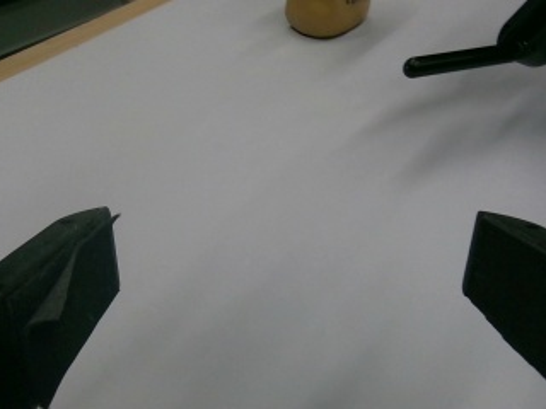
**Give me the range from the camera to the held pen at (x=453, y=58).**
22 cm

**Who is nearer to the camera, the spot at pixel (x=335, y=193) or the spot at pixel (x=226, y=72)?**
the spot at pixel (x=335, y=193)

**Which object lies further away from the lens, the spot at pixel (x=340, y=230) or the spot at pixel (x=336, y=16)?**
the spot at pixel (x=336, y=16)

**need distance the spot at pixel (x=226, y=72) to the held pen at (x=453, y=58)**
18 cm

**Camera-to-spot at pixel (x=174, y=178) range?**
24 cm

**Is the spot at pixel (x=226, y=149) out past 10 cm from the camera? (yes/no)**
yes

